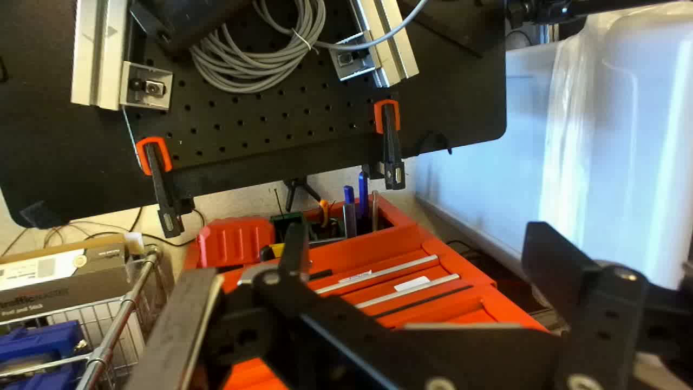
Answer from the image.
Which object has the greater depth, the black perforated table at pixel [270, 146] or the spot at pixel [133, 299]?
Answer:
the spot at pixel [133, 299]
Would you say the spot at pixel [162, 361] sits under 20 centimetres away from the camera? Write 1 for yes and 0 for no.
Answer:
1
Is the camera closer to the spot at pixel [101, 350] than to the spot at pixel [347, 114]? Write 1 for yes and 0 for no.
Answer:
0
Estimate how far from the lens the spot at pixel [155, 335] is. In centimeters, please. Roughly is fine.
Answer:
about 9 centimetres
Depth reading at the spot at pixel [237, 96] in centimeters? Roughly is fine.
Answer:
about 42 centimetres
